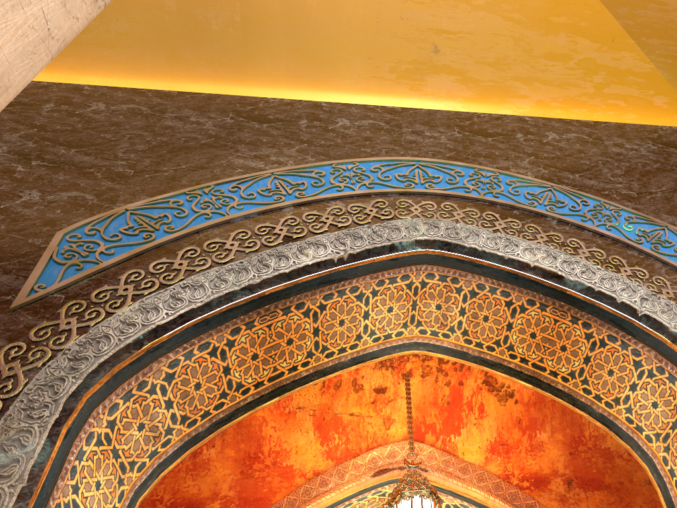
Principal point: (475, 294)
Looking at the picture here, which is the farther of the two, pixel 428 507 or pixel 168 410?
pixel 428 507

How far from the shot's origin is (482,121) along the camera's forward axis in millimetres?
5653

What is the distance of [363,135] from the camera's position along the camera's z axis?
201 inches

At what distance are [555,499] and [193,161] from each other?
16.2 ft

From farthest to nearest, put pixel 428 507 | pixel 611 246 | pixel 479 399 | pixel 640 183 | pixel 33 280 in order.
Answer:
pixel 479 399 > pixel 640 183 > pixel 428 507 > pixel 611 246 > pixel 33 280

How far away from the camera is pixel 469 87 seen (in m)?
5.79

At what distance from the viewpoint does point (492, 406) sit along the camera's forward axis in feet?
21.6

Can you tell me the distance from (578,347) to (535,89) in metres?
3.07

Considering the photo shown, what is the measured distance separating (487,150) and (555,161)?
64 cm

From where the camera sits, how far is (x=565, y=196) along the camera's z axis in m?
4.83

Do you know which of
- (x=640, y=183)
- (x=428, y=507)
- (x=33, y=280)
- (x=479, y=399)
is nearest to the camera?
(x=33, y=280)

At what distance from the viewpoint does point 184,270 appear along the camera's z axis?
139 inches

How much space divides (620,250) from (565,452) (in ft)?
10.4

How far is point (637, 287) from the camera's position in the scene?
3.91m

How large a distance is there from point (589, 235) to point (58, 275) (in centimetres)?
359

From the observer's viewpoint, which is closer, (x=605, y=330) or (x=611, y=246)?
(x=605, y=330)

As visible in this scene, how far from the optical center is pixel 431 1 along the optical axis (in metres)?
5.37

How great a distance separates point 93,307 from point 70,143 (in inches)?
76.3

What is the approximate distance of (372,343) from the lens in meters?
4.51

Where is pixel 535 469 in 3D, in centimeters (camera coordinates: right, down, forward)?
(74, 202, 648)

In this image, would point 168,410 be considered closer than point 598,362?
Yes

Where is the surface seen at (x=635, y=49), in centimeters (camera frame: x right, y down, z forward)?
(165, -257, 592)

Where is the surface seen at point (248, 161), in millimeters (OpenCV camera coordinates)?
(-1839, -1068, 4534)
